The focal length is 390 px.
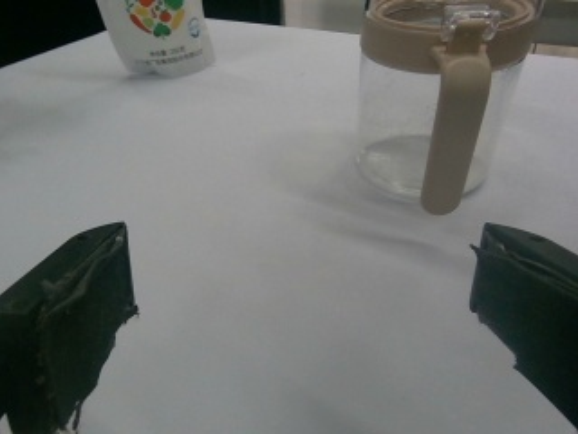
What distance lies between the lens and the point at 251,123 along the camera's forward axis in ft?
1.028

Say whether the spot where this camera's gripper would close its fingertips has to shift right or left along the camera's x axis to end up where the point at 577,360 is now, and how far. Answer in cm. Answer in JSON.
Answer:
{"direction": "right", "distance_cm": 4.6}

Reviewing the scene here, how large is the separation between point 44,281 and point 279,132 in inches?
9.82

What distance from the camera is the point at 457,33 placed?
0.156 metres

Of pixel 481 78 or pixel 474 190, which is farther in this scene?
pixel 474 190

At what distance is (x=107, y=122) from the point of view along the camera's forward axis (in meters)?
0.328

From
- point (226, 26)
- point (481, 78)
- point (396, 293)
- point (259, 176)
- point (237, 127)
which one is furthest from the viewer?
point (226, 26)

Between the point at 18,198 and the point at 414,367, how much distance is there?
0.858 ft

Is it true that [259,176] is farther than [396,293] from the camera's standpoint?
Yes

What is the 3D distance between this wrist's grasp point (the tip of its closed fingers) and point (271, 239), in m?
0.102

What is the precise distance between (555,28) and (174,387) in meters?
1.704

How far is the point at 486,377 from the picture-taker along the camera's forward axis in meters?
0.153

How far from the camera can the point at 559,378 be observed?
73mm

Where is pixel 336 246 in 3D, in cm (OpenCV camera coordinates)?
(2.5, 1.6, 20.8)

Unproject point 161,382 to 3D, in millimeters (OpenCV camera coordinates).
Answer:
(-52, 67, 155)

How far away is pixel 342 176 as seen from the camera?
254mm

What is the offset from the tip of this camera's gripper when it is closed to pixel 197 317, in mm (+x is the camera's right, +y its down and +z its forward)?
(-44, 40, 66)

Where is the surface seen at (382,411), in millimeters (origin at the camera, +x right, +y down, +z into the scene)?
(34, 71, 145)

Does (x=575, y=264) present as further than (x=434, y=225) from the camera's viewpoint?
No

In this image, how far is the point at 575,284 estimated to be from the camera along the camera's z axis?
0.071m

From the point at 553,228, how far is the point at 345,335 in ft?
0.419

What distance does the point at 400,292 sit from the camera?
0.185m

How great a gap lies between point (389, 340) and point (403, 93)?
11.6 centimetres

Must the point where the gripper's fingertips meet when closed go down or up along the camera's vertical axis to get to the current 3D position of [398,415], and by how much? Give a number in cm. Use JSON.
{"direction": "down", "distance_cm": 6.5}

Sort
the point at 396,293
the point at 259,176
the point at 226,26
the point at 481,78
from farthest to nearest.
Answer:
the point at 226,26 → the point at 259,176 → the point at 396,293 → the point at 481,78

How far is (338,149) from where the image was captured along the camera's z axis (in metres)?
0.277

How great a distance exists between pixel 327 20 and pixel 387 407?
1.855m
